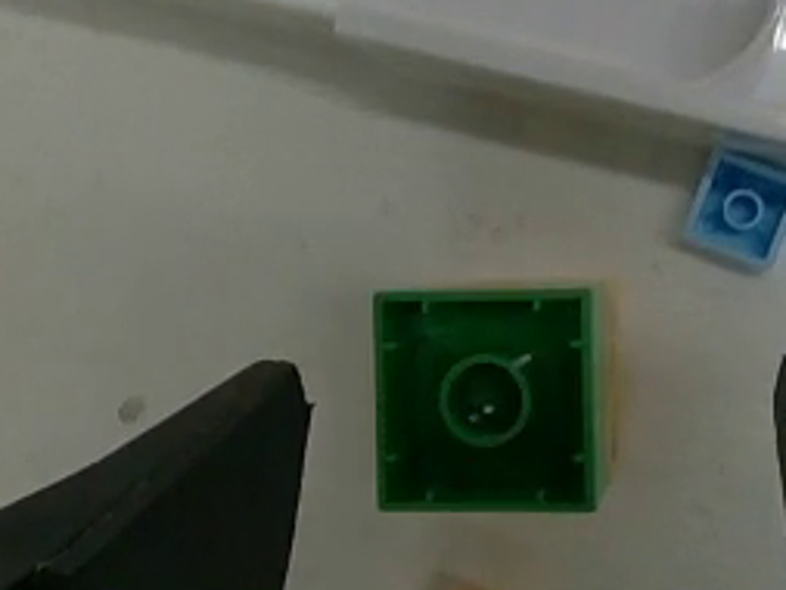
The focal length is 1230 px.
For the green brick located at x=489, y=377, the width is 3.3 cm.
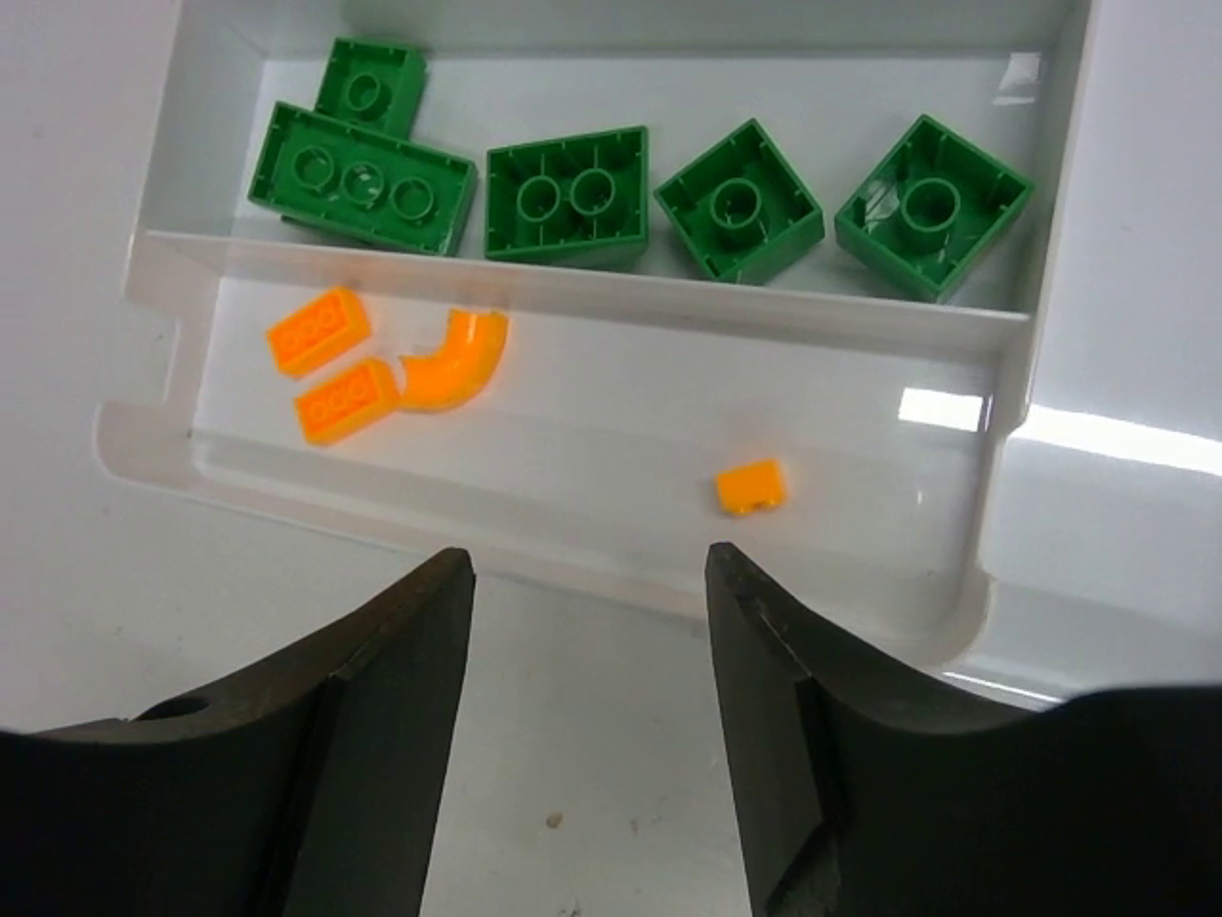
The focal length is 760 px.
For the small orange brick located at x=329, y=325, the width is 1.9 cm.
